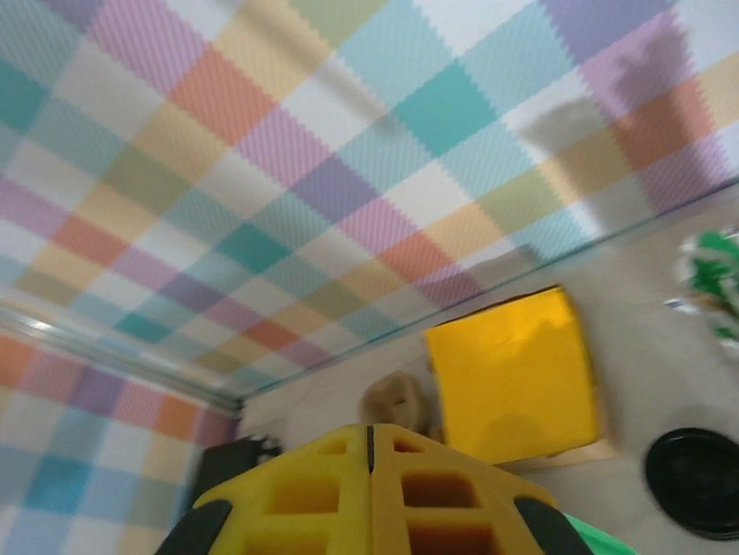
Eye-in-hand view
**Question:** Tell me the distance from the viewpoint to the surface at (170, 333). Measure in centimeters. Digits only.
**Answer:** 89.1

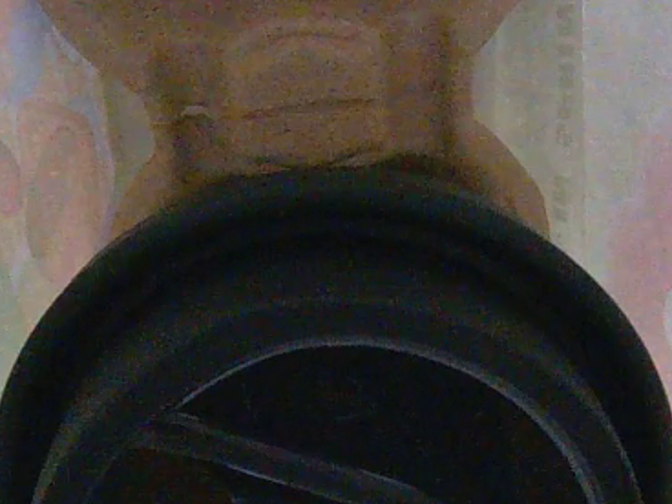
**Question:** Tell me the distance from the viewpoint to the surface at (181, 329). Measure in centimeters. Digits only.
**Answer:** 7.2

